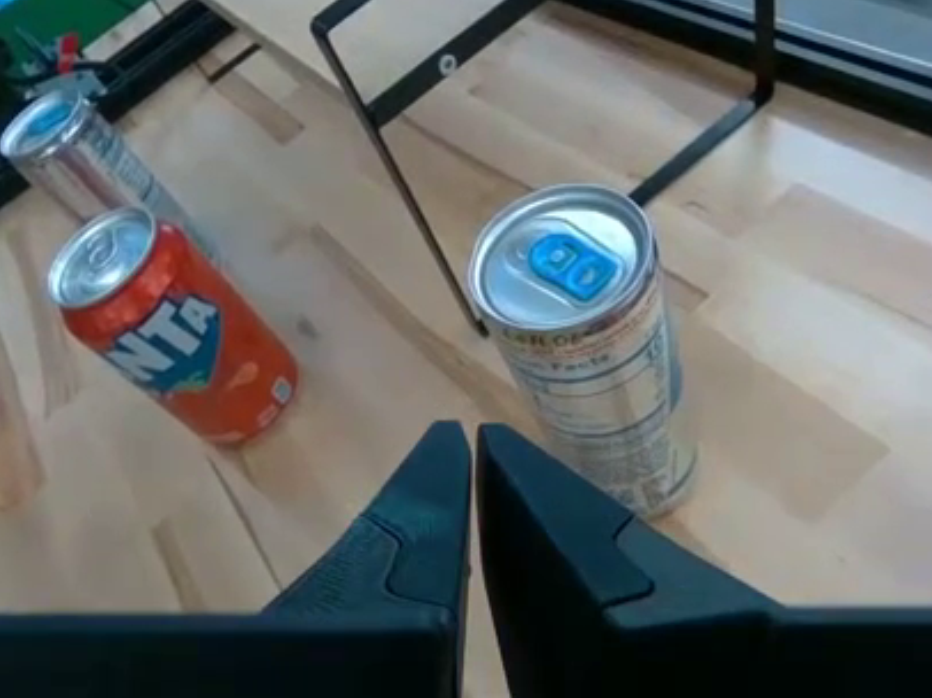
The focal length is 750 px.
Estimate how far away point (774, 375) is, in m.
0.305
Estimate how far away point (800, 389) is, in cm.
29.7
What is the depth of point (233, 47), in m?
0.667
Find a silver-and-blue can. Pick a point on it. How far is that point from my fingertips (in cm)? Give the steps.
Where the fingertips would meet: at (487, 461), depth ≈ 10.9 cm
Silver-and-blue can: at (577, 352), depth ≈ 19.8 cm
Ahead = object depth - fingertip depth = 19.8 - 10.9 = 8.9 cm
Right of the fingertips ≈ 3.2 cm
Down from the fingertips ≈ -1.4 cm
Total distance = √(ahead² + right² + down²) = √(8.9² + 3.2² + (-1.4)²) = 9.6 cm
